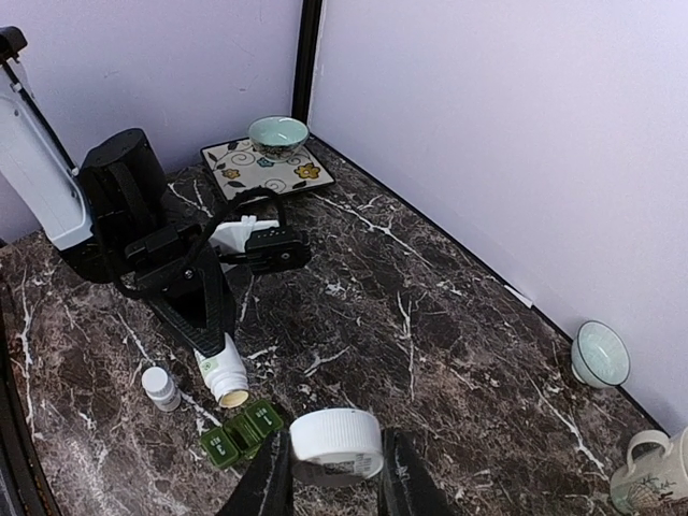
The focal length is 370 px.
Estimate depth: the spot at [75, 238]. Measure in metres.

Around 0.286 m

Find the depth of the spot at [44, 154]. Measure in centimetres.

Around 23.3 cm

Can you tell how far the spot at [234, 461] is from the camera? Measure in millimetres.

Around 333 mm

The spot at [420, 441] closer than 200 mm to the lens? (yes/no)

No

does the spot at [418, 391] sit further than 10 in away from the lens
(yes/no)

Yes

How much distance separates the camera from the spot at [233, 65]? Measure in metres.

Around 0.658 m

